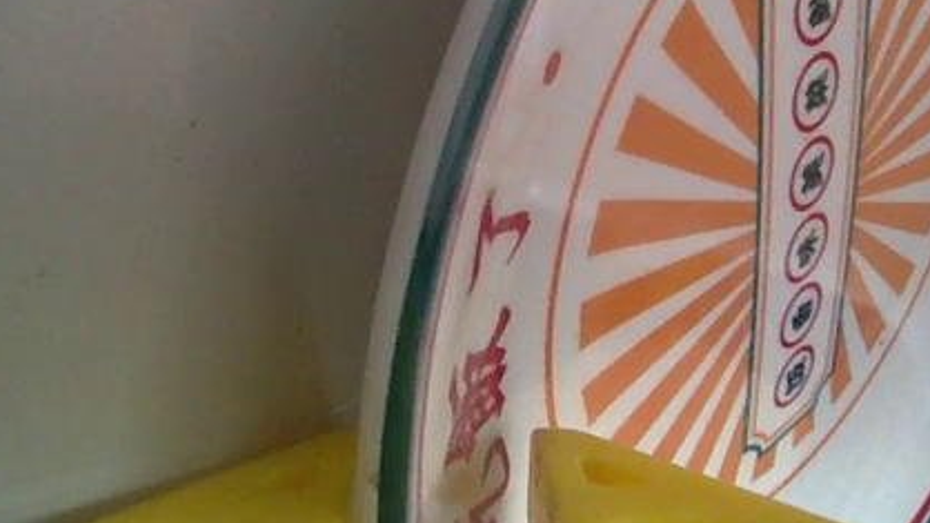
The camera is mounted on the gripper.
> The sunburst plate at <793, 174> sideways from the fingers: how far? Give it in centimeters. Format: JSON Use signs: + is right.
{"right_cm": 4.5}
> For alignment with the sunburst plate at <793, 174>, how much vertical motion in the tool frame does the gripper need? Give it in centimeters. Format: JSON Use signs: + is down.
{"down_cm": -1.8}
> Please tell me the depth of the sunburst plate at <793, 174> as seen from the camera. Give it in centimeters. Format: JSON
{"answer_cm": 11.6}
